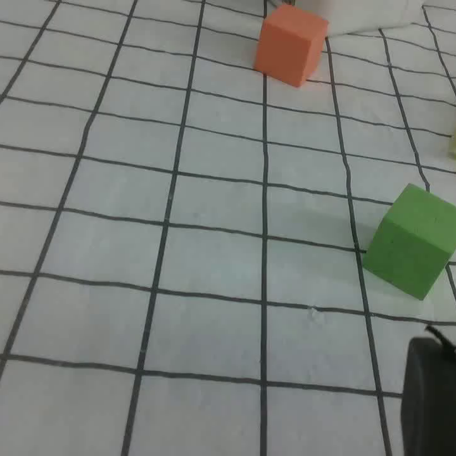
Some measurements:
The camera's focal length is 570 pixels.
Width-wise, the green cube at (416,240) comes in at 35 mm.
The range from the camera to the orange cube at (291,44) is 372 mm.
